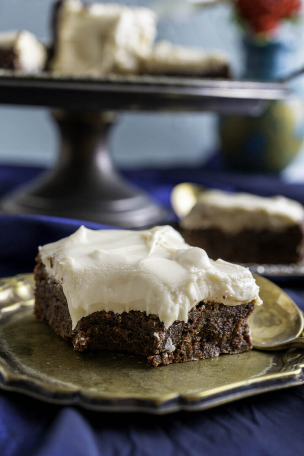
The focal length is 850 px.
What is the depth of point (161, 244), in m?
0.321
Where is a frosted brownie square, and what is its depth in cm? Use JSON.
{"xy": [144, 295], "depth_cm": 29.4}
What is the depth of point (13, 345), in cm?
29.9
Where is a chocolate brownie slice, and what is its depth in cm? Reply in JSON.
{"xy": [145, 329], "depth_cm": 29.8}
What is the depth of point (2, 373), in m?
0.269
